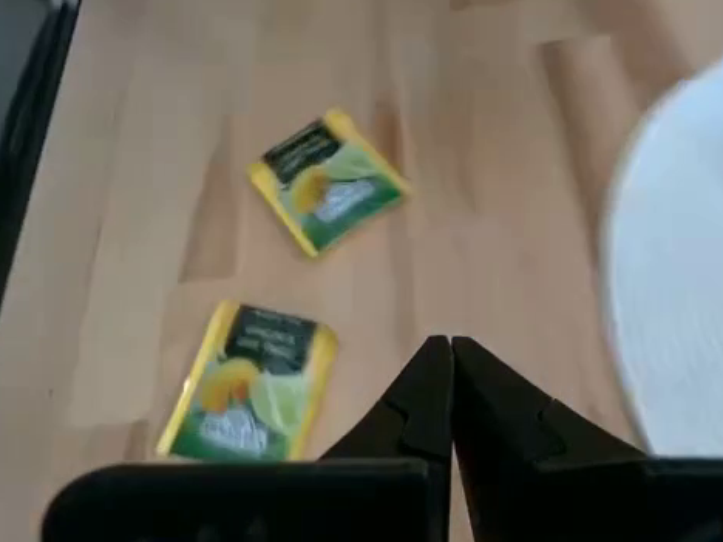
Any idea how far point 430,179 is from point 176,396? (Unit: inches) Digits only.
6.7

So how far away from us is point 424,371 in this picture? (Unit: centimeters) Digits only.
8.4

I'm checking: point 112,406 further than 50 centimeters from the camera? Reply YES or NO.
NO.

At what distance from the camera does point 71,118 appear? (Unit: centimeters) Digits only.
34.6

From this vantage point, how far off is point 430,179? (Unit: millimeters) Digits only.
273

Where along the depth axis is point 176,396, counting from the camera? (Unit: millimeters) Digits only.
251

